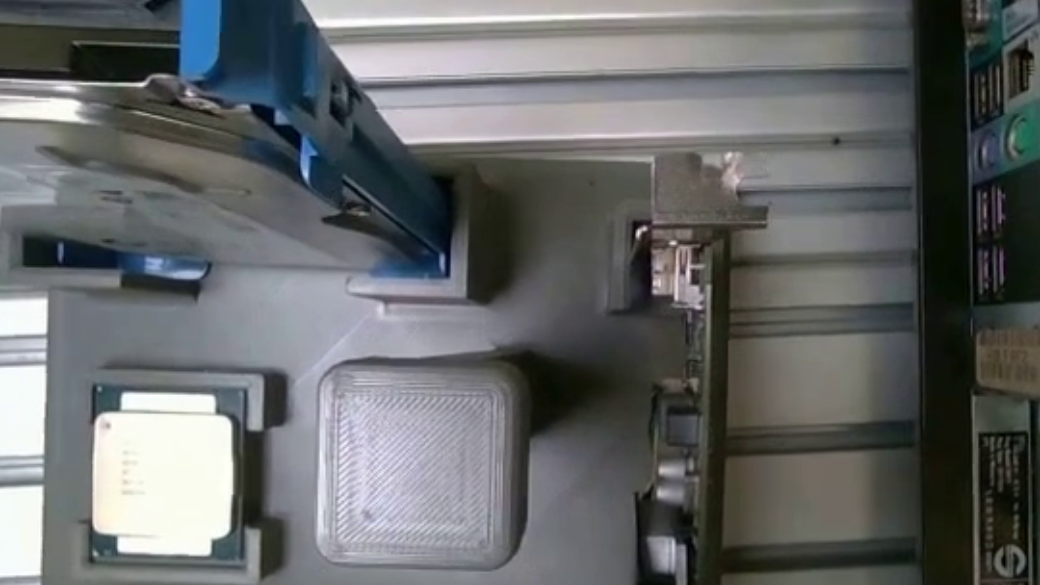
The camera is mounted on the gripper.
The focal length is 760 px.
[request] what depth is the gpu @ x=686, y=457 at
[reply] It's 17.8 centimeters away.
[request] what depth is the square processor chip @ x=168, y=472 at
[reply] It's 22.7 centimeters away.
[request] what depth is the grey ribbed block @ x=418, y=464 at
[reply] It's 10.3 centimeters away.
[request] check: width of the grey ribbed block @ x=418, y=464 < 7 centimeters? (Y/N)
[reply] Y
